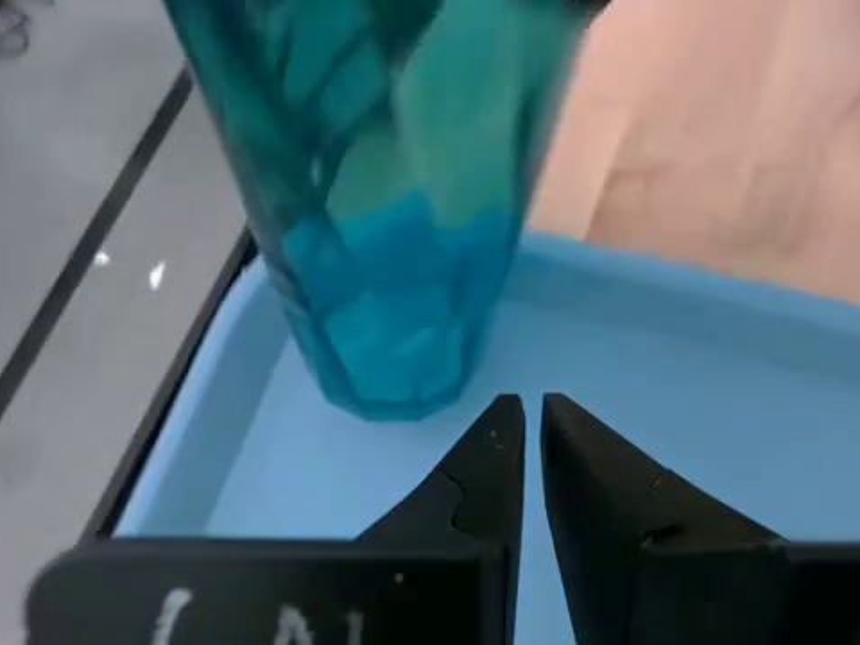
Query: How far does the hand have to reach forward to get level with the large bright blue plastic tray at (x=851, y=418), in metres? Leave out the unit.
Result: 0.071
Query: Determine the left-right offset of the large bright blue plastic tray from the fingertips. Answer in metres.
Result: 0.111 right
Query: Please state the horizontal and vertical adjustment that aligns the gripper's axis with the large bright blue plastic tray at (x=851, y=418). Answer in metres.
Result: 0.111 right and 0.037 down
